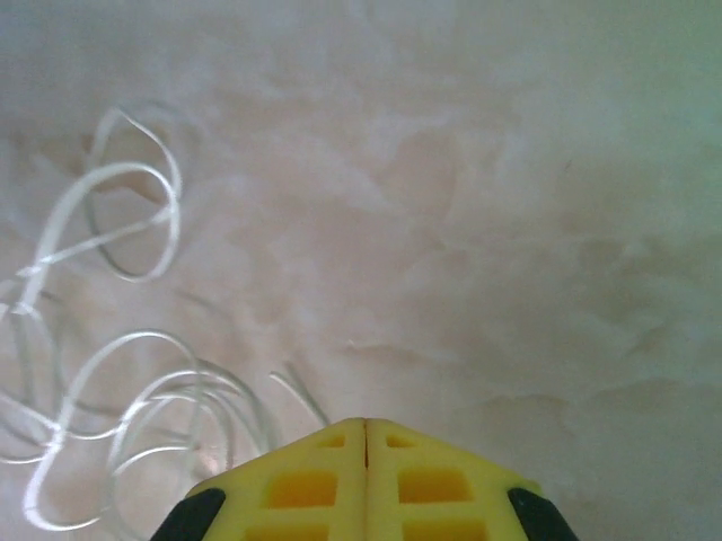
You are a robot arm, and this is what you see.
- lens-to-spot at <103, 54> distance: 6.4 inches
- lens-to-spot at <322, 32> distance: 5.4 inches
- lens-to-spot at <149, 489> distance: 5.3 inches
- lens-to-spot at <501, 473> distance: 2.7 inches
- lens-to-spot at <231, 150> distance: 5.6 inches
